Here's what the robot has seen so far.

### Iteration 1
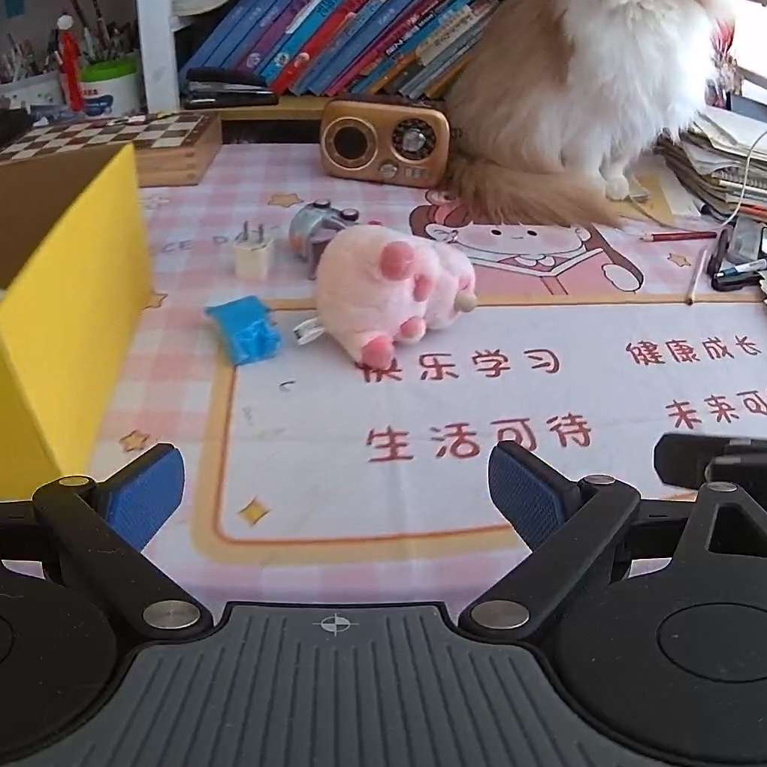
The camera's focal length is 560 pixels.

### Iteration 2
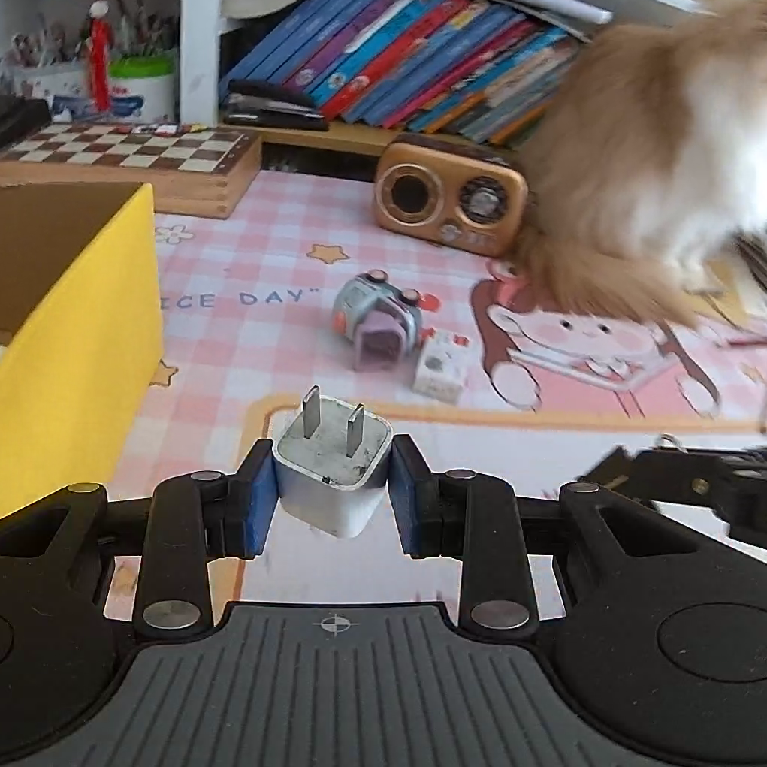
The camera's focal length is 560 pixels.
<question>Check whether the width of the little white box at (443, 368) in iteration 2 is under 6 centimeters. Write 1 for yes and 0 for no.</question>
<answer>1</answer>
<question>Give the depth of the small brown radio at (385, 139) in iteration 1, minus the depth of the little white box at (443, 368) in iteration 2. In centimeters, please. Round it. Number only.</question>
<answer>22</answer>
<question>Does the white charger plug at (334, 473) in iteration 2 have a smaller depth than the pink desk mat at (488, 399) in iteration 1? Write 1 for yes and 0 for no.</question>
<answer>1</answer>
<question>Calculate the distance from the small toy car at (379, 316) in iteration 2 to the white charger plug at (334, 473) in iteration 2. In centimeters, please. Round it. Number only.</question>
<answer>23</answer>
